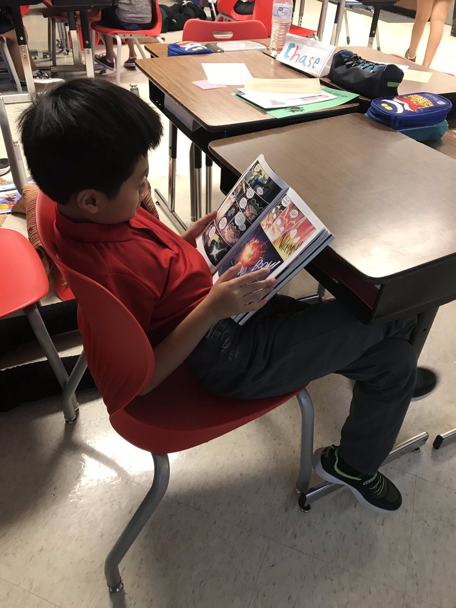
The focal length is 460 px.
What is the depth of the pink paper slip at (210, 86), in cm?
152.4
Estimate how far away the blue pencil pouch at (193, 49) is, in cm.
183.5
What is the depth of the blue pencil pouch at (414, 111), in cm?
131.5
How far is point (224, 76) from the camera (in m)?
1.64
